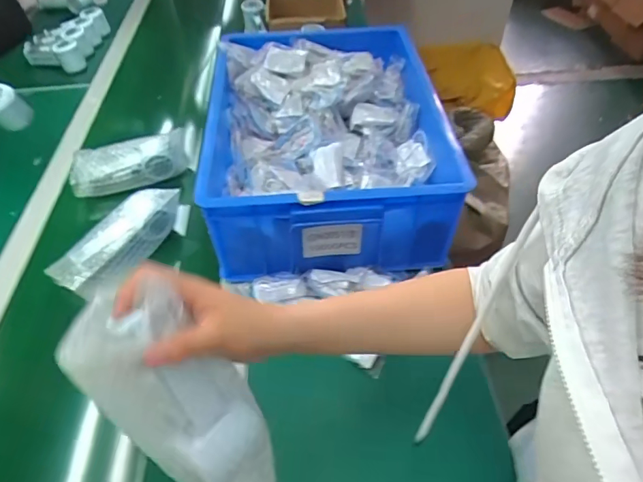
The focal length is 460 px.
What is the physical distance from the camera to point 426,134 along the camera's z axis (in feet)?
2.288

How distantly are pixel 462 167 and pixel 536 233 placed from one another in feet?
0.976

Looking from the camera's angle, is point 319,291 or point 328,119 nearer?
point 319,291

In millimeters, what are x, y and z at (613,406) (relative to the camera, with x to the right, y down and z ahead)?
(128, 73, 203)

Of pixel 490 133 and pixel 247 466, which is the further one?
pixel 490 133

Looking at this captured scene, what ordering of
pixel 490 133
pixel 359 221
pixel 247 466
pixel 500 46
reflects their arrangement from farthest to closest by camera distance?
pixel 500 46 > pixel 490 133 > pixel 359 221 > pixel 247 466

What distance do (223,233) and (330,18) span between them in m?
0.793

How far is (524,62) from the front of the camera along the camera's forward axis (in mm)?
2538

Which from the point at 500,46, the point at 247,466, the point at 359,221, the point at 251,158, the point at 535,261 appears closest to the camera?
the point at 535,261

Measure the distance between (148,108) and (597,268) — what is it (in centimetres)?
131.5

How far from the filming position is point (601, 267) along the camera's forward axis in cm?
21.2

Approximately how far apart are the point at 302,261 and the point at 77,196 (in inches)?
16.72

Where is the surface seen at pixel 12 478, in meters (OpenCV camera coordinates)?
(-0.539, 0.415, 0.806)

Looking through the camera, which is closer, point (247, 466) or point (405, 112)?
point (247, 466)

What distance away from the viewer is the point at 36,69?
1071 millimetres

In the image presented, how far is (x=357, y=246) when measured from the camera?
645mm

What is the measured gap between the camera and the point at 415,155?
2.295ft

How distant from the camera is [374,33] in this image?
33.70 inches

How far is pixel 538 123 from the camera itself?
2111 mm

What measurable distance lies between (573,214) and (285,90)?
593 mm

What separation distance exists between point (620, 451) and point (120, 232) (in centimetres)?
66.6

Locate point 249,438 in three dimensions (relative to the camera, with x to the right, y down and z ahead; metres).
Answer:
(-0.053, 0.147, 0.342)

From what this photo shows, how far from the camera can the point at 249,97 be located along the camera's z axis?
764mm
